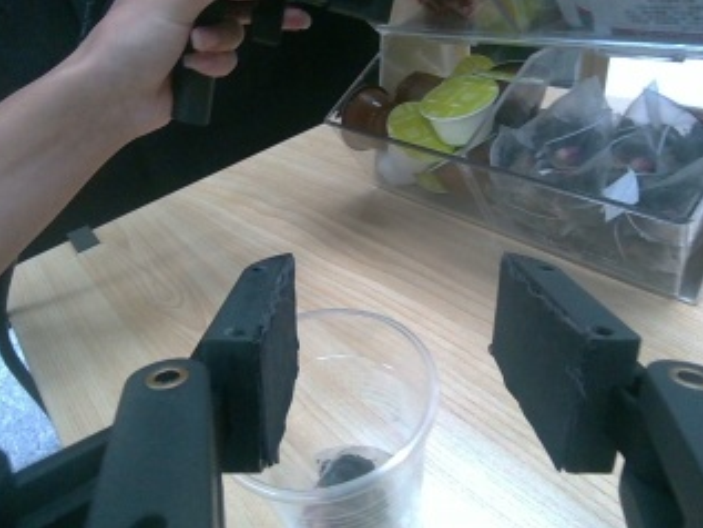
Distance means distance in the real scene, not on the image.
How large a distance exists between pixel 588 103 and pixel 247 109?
98.5cm

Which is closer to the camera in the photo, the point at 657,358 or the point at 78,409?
the point at 657,358

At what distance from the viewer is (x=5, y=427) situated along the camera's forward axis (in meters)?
1.04

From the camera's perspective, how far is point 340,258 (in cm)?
36.1

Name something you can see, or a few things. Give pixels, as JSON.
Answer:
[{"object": "cup", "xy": [375, 364]}]

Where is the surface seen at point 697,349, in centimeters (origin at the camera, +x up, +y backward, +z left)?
(-4.4, -24.6, -17.9)

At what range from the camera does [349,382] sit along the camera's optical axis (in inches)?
8.83

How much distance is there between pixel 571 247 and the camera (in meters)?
0.30

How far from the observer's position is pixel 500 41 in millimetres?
310

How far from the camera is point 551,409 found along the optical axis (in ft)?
0.27

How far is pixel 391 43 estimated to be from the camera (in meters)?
0.39

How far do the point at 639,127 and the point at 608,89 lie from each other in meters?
0.03

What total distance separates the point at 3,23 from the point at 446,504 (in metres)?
1.06

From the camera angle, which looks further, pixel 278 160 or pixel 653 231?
pixel 278 160

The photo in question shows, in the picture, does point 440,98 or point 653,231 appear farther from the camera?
point 440,98

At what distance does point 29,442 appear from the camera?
999mm

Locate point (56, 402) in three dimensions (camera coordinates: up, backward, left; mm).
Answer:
(-83, -287, 176)
